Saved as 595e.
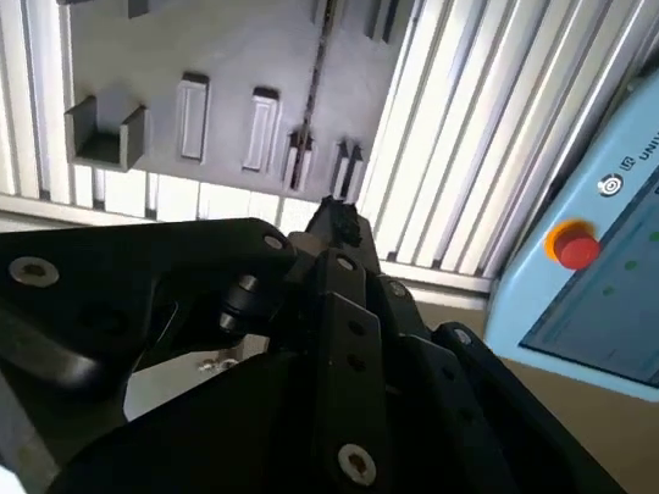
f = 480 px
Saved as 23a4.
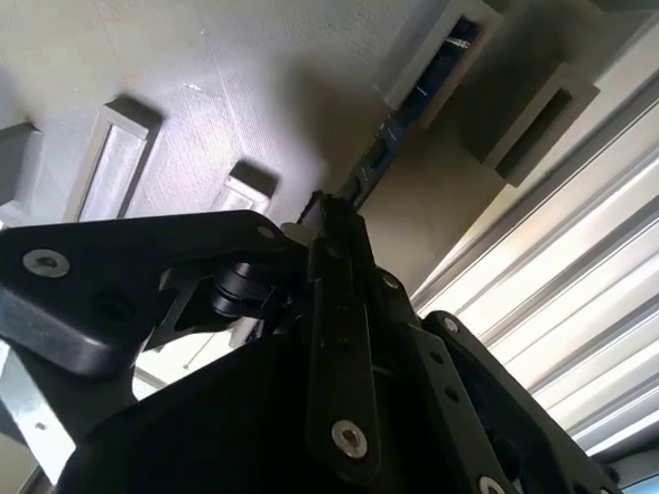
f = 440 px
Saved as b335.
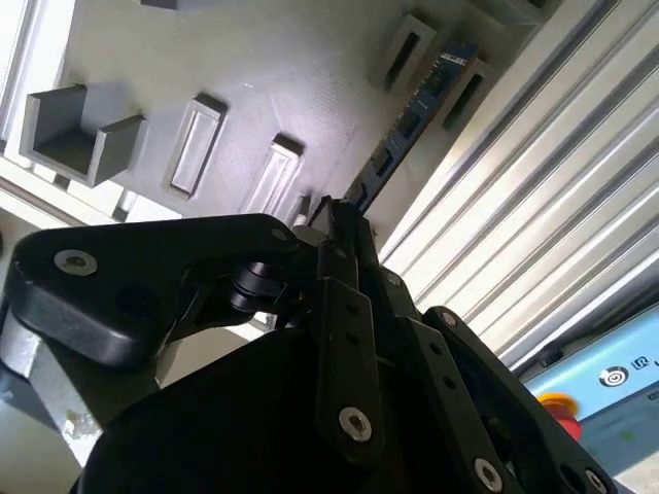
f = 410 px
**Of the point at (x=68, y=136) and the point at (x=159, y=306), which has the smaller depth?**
The point at (x=159, y=306).

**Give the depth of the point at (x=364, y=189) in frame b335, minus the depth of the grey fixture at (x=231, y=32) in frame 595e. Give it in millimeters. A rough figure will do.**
-146 millimeters.

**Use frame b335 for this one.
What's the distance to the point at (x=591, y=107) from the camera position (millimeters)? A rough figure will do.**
220 millimeters.

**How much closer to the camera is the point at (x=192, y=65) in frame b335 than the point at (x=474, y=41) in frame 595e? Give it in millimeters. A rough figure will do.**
105 millimeters.

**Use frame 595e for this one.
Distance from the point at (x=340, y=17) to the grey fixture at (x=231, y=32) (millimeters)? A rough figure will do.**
69 millimeters.

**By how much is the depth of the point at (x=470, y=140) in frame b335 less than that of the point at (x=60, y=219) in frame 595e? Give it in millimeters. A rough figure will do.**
148 millimeters.

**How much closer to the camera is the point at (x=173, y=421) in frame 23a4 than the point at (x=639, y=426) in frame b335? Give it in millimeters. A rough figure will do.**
228 millimeters.

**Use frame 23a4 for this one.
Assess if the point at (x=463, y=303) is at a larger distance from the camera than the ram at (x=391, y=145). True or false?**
True.

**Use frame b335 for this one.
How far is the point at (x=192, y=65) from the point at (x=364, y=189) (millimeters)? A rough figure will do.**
128 millimeters.

